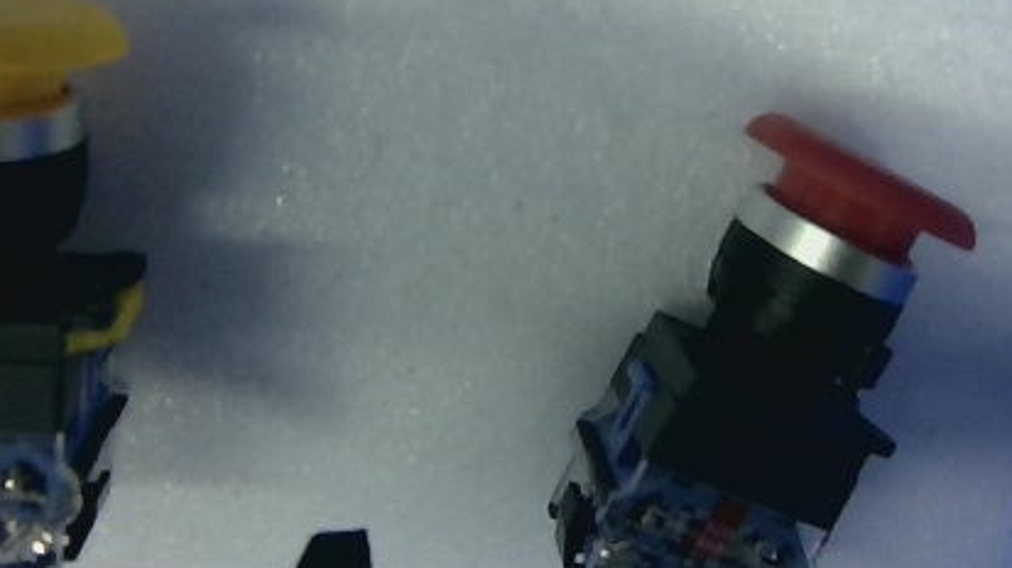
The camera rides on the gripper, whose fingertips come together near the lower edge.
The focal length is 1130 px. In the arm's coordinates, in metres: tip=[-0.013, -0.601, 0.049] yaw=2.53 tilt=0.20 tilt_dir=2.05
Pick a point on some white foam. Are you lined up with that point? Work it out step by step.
White foam: pixel (461, 18)
Going straight down, the gripper lands at: (680, 516)
Offset right in the picture ≈ -0.029 m
Offset up in the picture ≈ 0.074 m
Picture right, in the arm's axes = (cos(yaw), sin(yaw)) = (cos(2.53), sin(2.53)) = (-0.819, 0.574)
Picture up, in the arm's axes = (-sin(yaw), cos(yaw)) = (-0.574, -0.819)
Move = offset right * picture right + offset up * picture up = -0.029 * (-0.819, 0.574) + 0.074 * (-0.574, -0.819) = (-0.019, -0.077) m
New position = tip + move = (-0.013, -0.601) + (-0.019, -0.077) = (-0.032, -0.678) m
Length of the move = sqrt((-0.019)^2 + (-0.077)^2) = 0.079 m
Lined up (within 0.02 m)? 0.079 >= 0.02, so no
